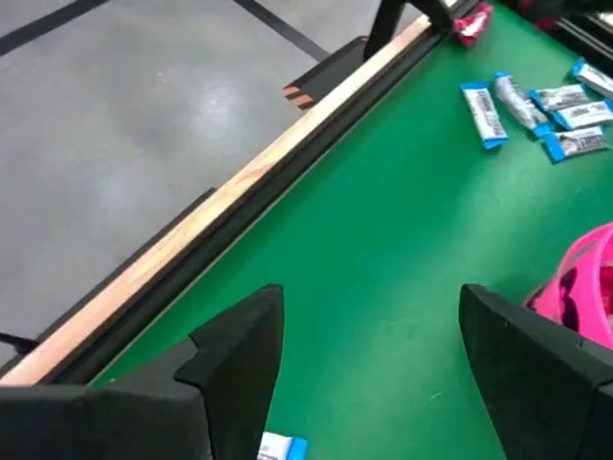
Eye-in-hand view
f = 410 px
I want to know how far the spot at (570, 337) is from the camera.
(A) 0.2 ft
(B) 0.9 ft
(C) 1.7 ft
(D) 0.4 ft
A
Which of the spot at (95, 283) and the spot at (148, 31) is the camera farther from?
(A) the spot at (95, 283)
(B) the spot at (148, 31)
B
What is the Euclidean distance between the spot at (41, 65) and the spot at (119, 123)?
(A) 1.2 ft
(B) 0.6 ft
A
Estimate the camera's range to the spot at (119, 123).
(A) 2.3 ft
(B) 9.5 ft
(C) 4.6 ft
C
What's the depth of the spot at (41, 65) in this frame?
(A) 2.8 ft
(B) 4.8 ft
B
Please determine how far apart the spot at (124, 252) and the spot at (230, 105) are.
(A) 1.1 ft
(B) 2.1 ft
B
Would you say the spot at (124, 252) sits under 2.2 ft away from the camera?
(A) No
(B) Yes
A
